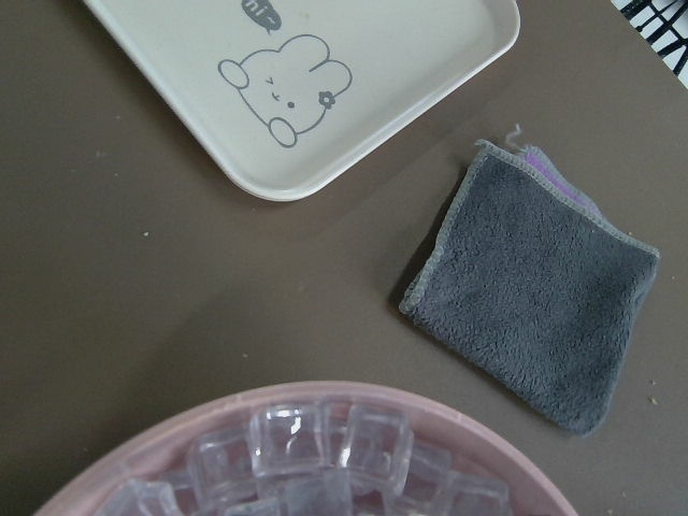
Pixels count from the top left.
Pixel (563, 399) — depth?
10.1 in
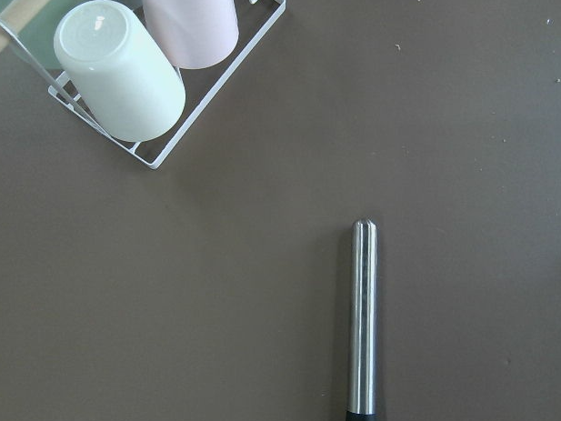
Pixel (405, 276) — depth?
16.2 in
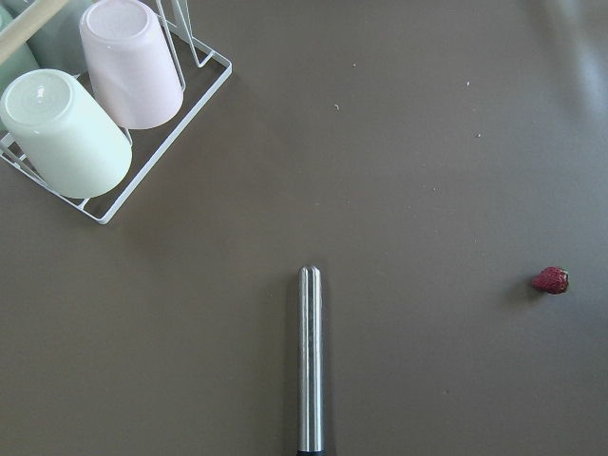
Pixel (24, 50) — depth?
13.8 in
